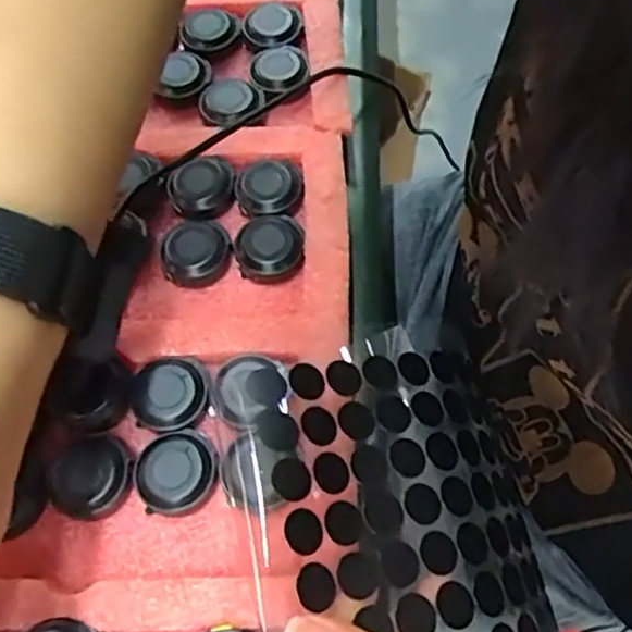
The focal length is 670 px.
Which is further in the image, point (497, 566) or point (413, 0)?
point (413, 0)

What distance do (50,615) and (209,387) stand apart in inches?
3.68

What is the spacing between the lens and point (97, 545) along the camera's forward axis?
24.7cm

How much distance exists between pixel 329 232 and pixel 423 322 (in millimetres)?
194

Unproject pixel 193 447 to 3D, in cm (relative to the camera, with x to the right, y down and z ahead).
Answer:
(-4.5, 4.8, 24.8)

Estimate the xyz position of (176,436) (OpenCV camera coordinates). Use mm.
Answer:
(-52, 45, 252)

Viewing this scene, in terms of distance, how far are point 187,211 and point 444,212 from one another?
0.825ft

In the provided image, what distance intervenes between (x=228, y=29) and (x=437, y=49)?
1.094 metres

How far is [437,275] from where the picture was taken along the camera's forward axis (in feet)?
1.569

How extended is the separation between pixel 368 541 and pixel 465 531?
0.037 metres

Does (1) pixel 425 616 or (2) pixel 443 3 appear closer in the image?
(1) pixel 425 616

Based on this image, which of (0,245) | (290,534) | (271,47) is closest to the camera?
(0,245)

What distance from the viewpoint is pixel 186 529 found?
248 mm

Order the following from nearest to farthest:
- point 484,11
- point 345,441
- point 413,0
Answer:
point 345,441 → point 413,0 → point 484,11

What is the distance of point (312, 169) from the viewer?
0.301 metres

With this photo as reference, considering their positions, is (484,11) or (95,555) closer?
(95,555)

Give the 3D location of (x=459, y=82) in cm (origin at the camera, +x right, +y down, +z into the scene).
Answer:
(29.7, -48.4, 138.9)

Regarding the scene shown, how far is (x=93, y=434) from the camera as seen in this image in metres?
0.260

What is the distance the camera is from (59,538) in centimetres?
24.8

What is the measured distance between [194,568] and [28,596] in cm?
5.6

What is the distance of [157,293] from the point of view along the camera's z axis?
0.289m

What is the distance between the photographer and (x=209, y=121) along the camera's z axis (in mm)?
314

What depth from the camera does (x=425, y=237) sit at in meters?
0.498
